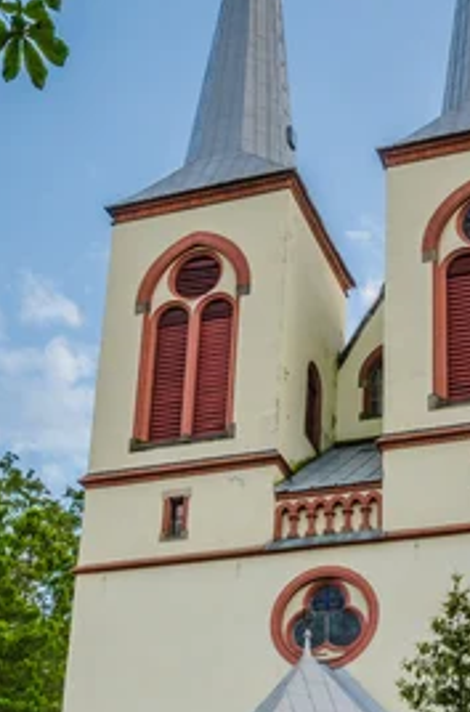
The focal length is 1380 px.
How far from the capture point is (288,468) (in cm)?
2594

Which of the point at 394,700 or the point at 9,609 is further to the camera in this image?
the point at 9,609

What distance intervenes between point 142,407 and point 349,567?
19.1ft

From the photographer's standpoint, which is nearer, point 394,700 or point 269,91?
point 394,700

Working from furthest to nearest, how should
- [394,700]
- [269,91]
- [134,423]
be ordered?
[269,91] → [134,423] → [394,700]

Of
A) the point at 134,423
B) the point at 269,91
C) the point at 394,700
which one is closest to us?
the point at 394,700

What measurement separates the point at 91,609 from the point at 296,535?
4137 mm

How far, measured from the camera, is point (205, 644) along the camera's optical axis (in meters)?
24.3

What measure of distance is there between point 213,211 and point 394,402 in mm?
6138

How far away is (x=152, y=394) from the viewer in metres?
27.6

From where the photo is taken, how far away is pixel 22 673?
1120 inches

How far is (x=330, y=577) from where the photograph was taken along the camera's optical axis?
2406 cm

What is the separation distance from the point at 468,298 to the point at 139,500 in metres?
7.32

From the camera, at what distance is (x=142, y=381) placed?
2759 centimetres

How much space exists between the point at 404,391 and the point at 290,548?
3591 millimetres

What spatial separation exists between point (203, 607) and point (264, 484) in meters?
2.52

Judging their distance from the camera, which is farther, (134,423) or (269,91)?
(269,91)

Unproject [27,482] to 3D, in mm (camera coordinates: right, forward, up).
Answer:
(-5041, 33484, -3078)

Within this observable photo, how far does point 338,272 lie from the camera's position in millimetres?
30974

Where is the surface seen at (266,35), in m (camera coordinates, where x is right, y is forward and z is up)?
(0.77, 33.54, 7.67)

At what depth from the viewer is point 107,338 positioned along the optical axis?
1119 inches

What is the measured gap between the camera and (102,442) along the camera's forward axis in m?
27.4

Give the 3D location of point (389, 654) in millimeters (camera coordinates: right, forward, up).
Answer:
(2600, 22941, -5042)
